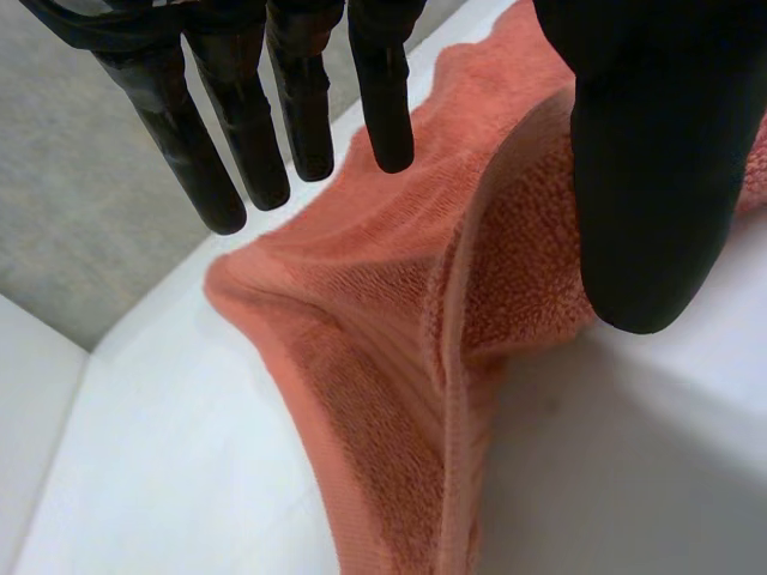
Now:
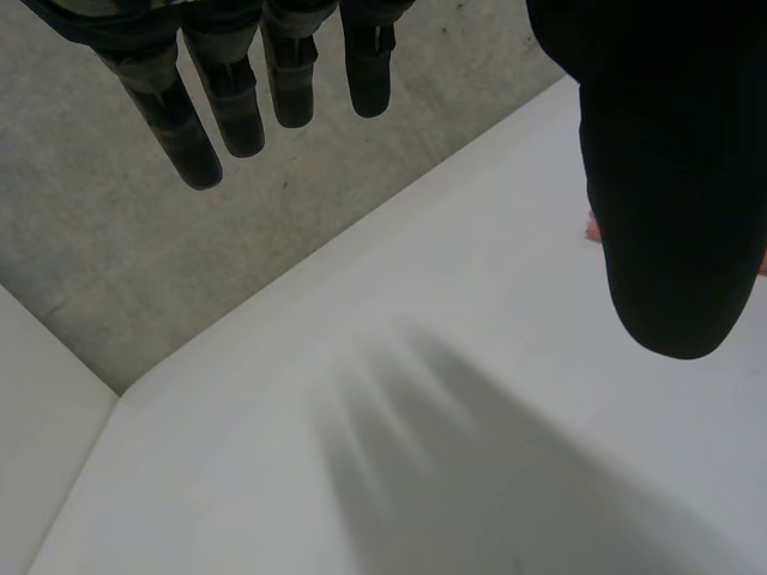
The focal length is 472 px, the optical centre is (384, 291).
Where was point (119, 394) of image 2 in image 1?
[89, 351]
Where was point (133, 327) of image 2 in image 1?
[91, 282]
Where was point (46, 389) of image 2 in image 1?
[11, 351]
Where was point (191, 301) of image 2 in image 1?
[147, 248]
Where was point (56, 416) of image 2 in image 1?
[29, 374]
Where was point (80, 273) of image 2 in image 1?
[23, 232]
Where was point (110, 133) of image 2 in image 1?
[23, 73]
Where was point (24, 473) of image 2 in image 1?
[8, 428]
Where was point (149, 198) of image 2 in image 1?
[82, 143]
